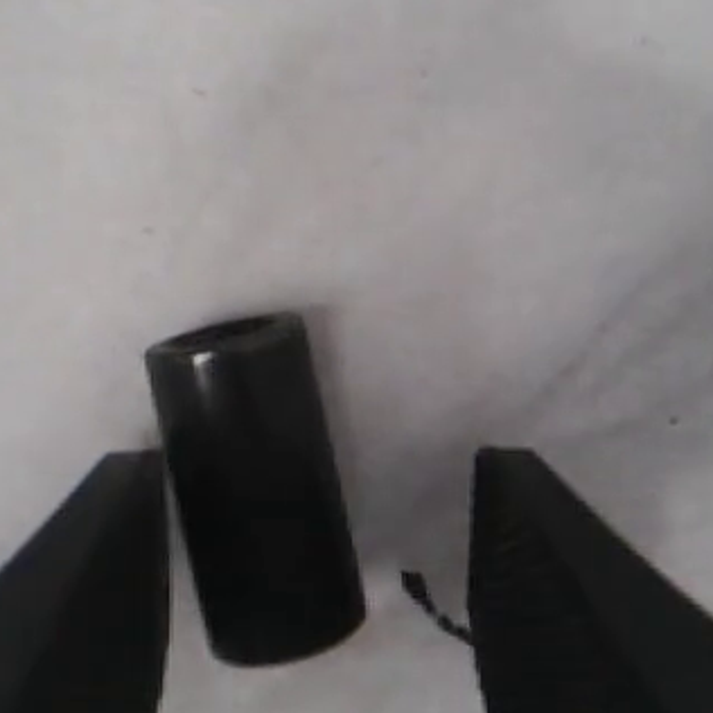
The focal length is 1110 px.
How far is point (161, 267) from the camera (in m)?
0.131
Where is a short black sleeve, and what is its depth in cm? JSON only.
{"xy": [256, 490], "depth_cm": 12.1}
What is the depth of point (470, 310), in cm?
13.0
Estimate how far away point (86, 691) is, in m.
0.084
